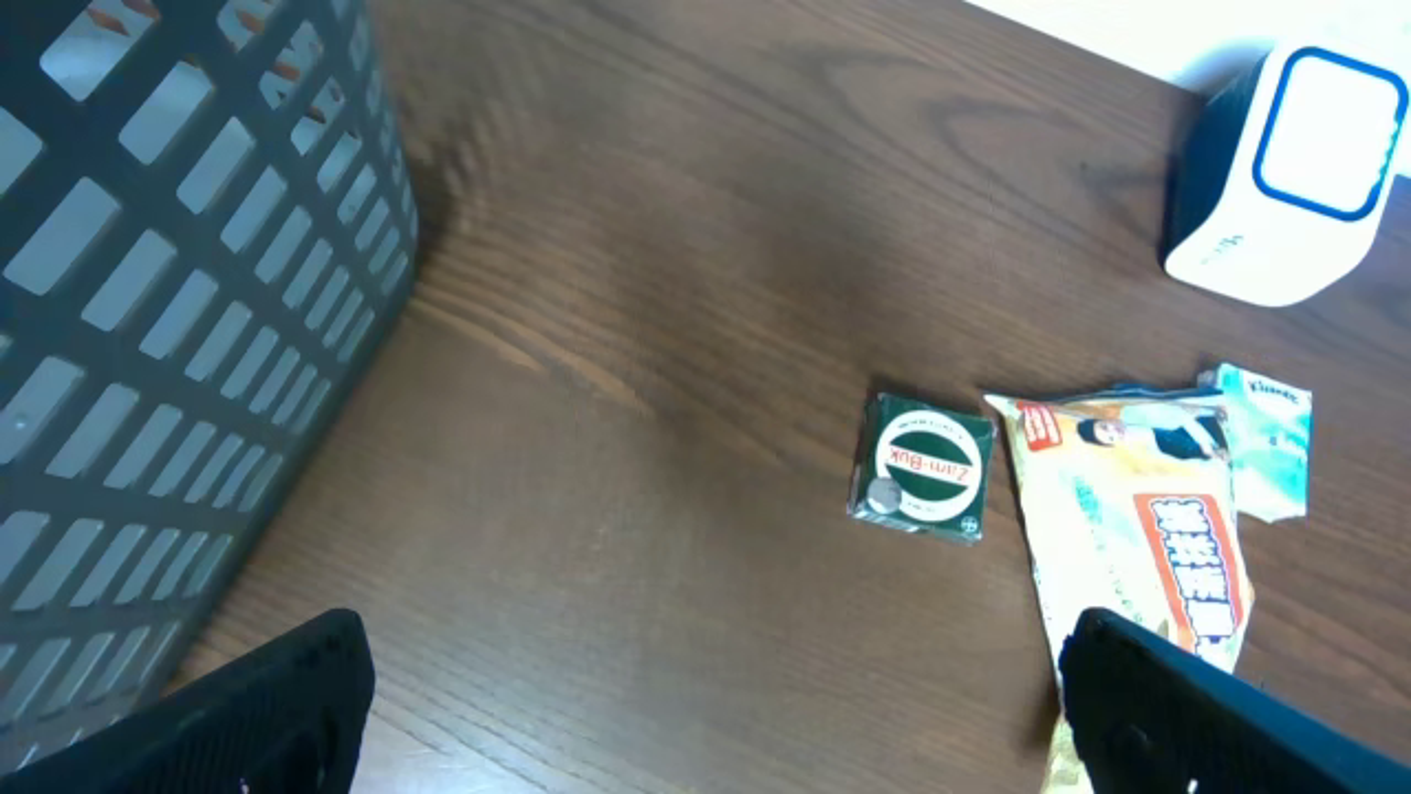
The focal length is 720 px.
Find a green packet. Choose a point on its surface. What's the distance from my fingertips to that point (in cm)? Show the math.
Where the fingertips would meet: pixel (704, 652), depth: about 9.5 cm
Green packet: pixel (922, 448), depth: about 35.9 cm
Forward = object depth - fingertip depth = 35.9 - 9.5 = 26.4 cm
Right of the fingertips: about 10.7 cm
Down from the fingertips: about -0.9 cm
Straight-line distance = sqrt(forward^2 + right^2 + down^2) = sqrt(26.4^2 + 10.7^2 + (-0.9)^2) = 28.5 cm
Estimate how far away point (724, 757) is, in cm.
33.3
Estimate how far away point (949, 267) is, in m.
0.423
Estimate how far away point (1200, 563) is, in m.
0.331
